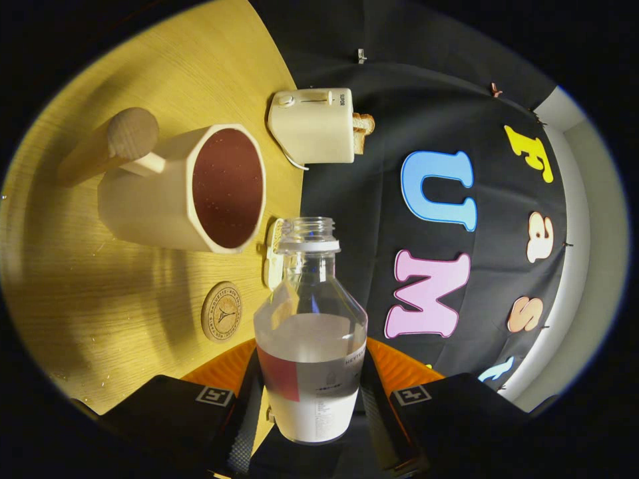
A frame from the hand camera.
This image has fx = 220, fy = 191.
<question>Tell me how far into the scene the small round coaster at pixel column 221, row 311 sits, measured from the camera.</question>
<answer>0.223 metres</answer>
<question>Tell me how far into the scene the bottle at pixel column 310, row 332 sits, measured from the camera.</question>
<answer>0.088 metres</answer>
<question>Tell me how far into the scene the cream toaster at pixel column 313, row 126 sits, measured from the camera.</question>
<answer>0.344 metres</answer>
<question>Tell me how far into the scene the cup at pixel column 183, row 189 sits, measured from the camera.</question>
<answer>0.069 metres</answer>
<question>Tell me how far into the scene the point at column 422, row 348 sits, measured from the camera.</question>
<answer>0.659 metres</answer>
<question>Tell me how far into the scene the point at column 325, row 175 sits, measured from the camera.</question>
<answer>0.720 metres</answer>
